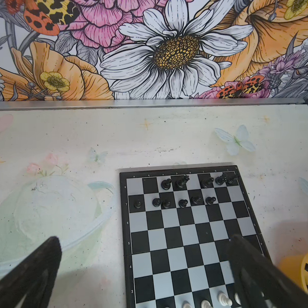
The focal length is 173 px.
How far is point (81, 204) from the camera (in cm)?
34.1
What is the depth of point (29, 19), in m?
0.301
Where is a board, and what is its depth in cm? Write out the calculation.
Position in the image: (185, 240)
Edges: (123, 242), (261, 234)
Size in the image = sqrt((261 - 123)**2 + (242 - 234)**2) = 138 px
True size ~ 28.1 cm
Distance from the camera = focal length * true size / size in the image = 173 * 28.1 / 138 = 35.2 cm
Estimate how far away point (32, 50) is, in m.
0.344
